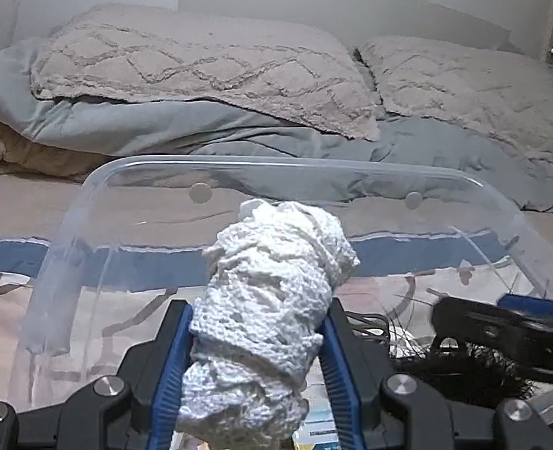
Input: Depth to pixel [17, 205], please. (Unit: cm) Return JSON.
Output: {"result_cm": 55.8}
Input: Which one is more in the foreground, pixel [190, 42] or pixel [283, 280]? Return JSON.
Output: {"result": "pixel [283, 280]"}
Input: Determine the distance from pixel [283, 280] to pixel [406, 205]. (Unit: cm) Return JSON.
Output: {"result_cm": 30.2}
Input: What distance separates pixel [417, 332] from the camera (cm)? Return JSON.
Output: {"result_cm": 46.0}
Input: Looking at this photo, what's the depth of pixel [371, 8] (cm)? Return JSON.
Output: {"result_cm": 102.4}
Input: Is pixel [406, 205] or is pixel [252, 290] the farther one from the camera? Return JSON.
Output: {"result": "pixel [406, 205]"}
